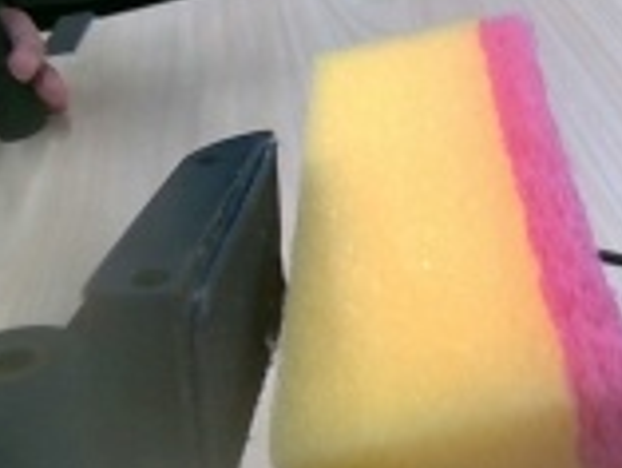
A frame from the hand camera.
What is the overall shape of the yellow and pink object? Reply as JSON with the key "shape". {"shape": "rectangular block"}
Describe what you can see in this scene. A yellow and pink sponge stands on a pale, wood-grained surface, close to a dark gripper finger on the left. In the top left corner, part of a person's hand is visible beside a dark object. A bit of something thin and black shows at the right edge.
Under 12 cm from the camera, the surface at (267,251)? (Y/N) Y
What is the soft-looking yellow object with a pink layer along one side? A kitchen sponge
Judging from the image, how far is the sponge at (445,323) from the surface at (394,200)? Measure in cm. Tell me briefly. Around 1.9 cm.
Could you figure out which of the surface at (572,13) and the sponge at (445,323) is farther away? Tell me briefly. That's the surface at (572,13).
